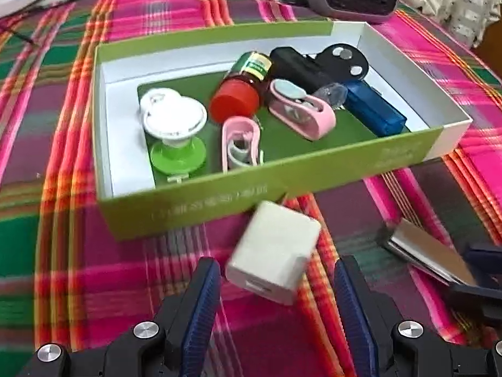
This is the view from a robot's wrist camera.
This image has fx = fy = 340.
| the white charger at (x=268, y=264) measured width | 3 cm |
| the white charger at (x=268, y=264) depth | 14 cm |
